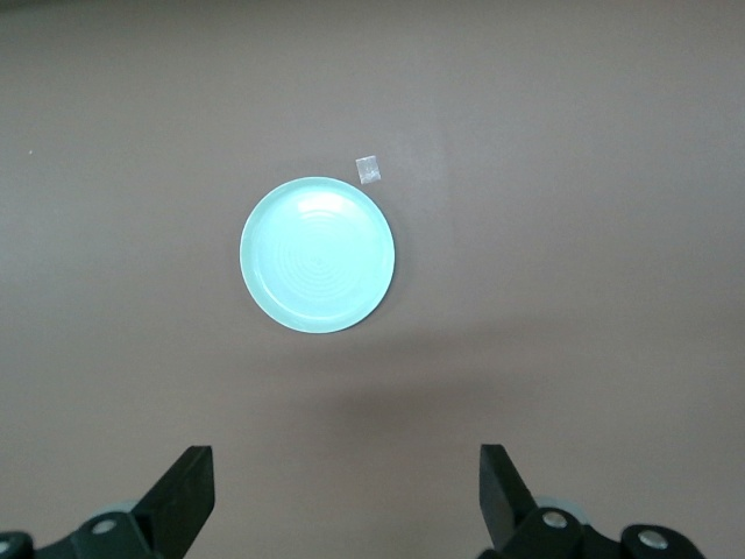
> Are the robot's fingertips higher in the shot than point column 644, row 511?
yes
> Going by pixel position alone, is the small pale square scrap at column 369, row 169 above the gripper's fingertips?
yes
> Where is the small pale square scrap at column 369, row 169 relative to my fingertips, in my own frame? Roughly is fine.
0.00 metres right / 0.17 metres up / 0.39 metres forward
